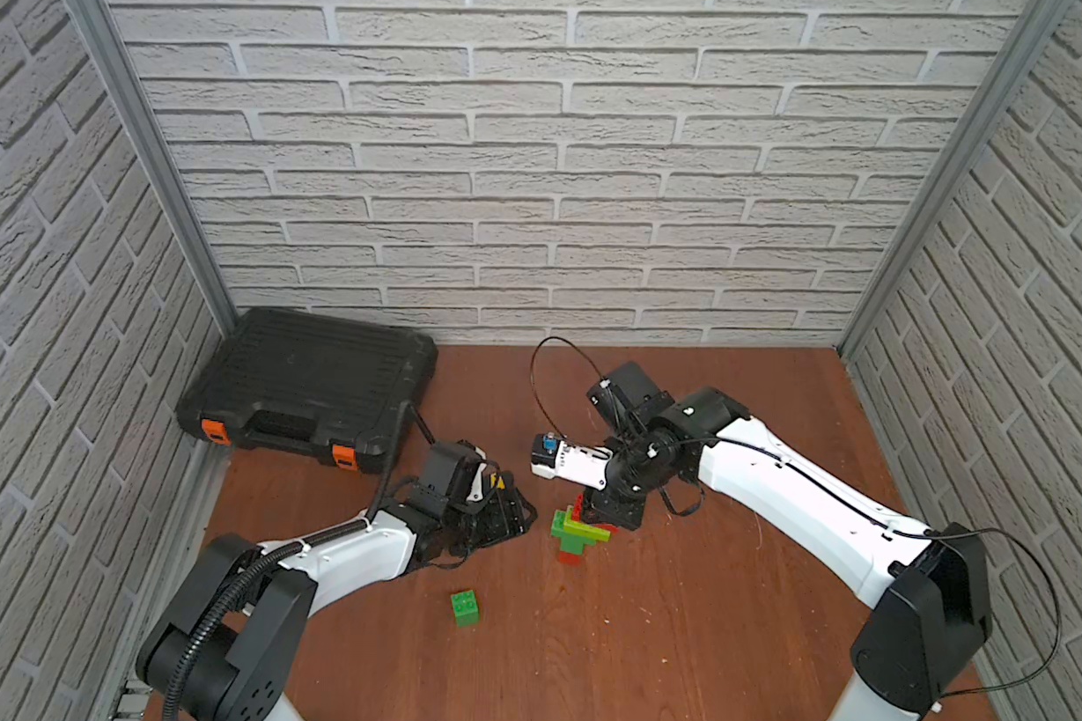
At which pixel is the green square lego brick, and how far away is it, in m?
(465, 604), 0.874 m
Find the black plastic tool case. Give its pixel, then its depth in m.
(339, 392), 1.075 m
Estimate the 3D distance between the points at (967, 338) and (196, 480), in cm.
124.4
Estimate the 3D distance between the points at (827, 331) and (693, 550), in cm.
57.4
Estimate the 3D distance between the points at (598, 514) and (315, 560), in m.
0.331
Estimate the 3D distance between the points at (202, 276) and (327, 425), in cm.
36.4
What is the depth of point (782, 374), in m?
1.221
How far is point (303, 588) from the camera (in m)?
0.475
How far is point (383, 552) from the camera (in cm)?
61.4
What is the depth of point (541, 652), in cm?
87.1
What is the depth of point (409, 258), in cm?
112.4
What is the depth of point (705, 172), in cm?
100.0
